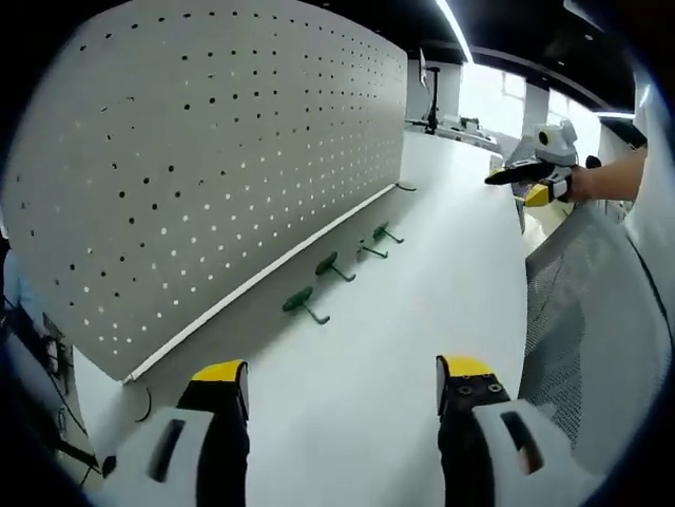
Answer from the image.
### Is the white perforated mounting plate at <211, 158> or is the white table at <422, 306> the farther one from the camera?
I'd go with the white table.

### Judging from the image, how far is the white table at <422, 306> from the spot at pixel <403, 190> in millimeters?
Roughly 374 mm.

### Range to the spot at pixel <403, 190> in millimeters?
Maybe 542 mm.

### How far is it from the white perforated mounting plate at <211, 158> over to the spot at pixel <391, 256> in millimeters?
~274 mm

